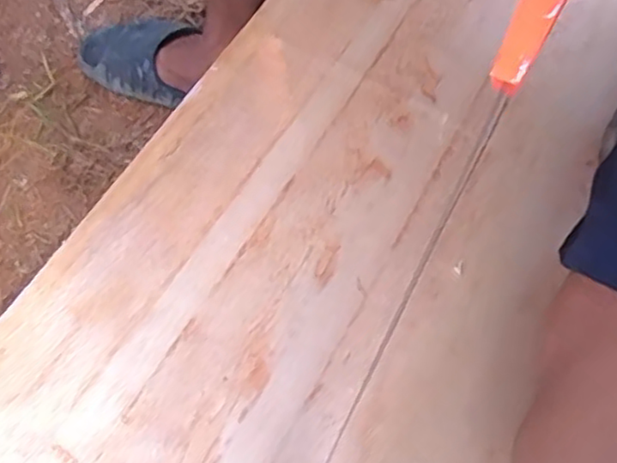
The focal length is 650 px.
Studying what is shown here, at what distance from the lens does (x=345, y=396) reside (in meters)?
0.451

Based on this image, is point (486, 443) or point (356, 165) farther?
point (356, 165)

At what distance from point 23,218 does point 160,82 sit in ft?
0.764

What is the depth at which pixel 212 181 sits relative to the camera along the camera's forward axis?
0.527 metres

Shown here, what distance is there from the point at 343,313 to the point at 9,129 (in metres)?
0.514

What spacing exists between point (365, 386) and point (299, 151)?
0.205 m

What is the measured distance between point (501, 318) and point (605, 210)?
140mm

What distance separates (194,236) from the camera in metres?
0.500

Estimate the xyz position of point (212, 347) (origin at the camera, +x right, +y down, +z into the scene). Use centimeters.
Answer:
(-6.8, 8.1, 45.6)

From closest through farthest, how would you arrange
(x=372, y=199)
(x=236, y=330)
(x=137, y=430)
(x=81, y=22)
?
(x=137, y=430), (x=236, y=330), (x=372, y=199), (x=81, y=22)

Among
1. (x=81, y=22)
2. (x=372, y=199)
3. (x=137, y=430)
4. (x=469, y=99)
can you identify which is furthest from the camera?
(x=81, y=22)

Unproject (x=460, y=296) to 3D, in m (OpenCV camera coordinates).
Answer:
(0.112, 0.048, 0.503)

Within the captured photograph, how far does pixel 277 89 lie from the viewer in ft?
1.932

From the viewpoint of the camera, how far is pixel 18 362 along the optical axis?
431 mm

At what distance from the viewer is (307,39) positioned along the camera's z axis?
2.036ft

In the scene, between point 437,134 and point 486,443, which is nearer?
point 486,443

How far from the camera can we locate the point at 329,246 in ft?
1.668

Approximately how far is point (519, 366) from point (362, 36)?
0.333 meters

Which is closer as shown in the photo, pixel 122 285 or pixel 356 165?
pixel 122 285

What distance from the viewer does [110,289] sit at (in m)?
0.469

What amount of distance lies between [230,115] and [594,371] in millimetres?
349

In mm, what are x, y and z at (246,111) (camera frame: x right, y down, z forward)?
(-55, -106, 571)

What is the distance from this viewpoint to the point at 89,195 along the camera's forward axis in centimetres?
73.6
